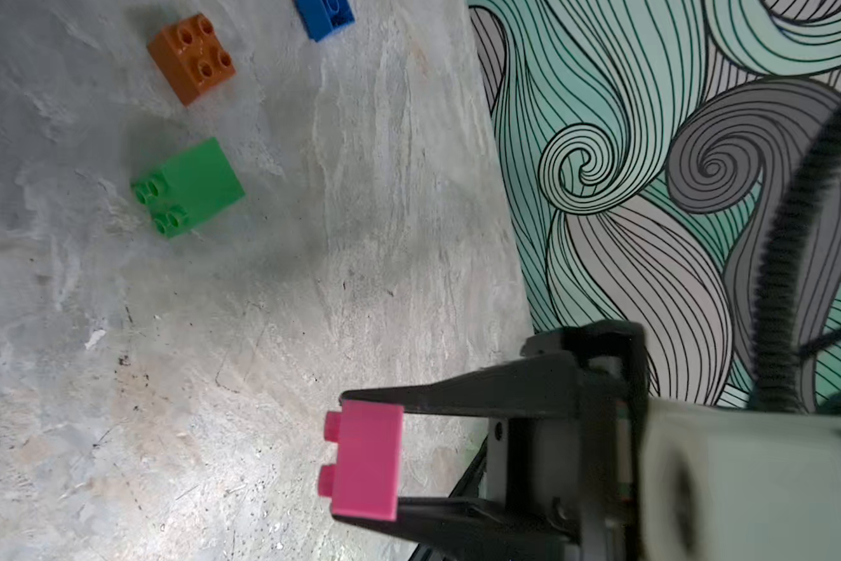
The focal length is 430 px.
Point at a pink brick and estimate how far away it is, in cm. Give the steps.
Position in the image: (363, 458)
Edges: (336, 457), (400, 464)
Apparent span = sqrt((400 - 336)^2 + (464 - 457)^2) = 64 px
Real span: about 2.0 cm
Depth = focal length * real span / apparent span = 430 * 2.0 / 64 = 13.4 cm
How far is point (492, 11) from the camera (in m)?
0.56
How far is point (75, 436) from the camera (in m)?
0.20
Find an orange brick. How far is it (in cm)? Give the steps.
Position in the image: (192, 56)
Edges: (163, 74), (218, 39)
Apparent span = sqrt((218 - 163)^2 + (74 - 39)^2) = 65 px
Real span: about 3.8 cm
Depth = focal length * real span / apparent span = 430 * 3.8 / 65 = 25.1 cm
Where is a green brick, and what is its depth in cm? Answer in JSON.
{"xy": [188, 189], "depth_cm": 22.4}
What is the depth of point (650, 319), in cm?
62.0
